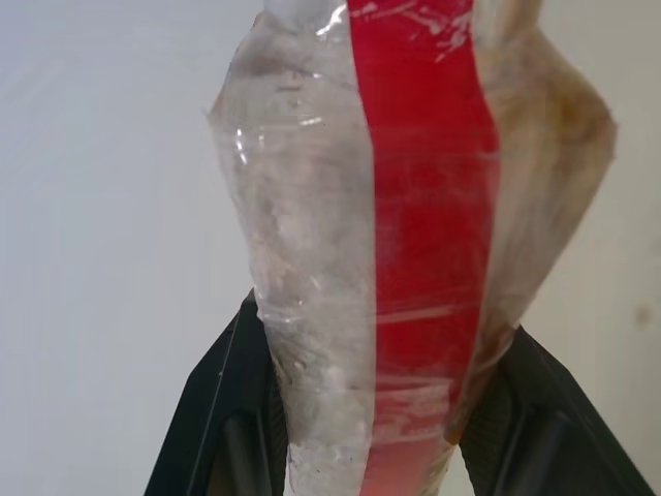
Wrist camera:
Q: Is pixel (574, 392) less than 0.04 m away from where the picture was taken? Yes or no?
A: No
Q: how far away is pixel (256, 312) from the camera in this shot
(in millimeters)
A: 77 mm
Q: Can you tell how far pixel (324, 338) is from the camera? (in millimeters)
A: 62 mm
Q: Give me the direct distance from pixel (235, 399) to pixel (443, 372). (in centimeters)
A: 3.2 cm
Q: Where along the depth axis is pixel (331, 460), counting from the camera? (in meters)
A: 0.079 m
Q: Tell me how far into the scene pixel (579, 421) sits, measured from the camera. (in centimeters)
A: 6.2 cm
